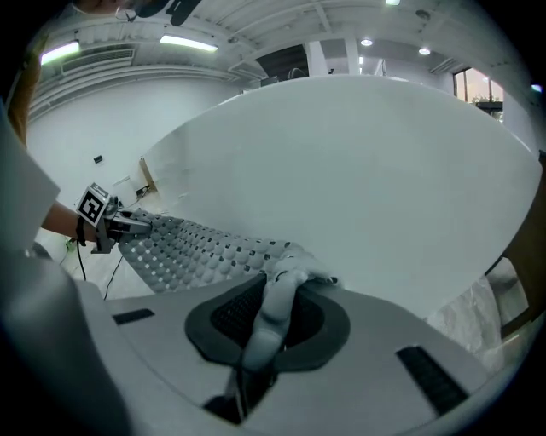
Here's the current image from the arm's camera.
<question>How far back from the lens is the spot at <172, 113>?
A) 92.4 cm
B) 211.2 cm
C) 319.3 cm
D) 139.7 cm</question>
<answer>B) 211.2 cm</answer>
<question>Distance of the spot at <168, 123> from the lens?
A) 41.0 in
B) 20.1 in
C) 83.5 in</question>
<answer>C) 83.5 in</answer>
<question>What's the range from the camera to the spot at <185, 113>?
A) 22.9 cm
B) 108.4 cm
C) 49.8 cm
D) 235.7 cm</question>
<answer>D) 235.7 cm</answer>
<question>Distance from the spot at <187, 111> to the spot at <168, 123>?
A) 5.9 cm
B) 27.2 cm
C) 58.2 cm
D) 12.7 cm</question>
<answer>C) 58.2 cm</answer>
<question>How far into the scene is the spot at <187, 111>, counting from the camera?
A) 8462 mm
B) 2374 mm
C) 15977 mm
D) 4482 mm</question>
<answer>B) 2374 mm</answer>
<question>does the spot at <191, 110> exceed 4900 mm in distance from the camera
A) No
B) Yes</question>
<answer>A) No</answer>
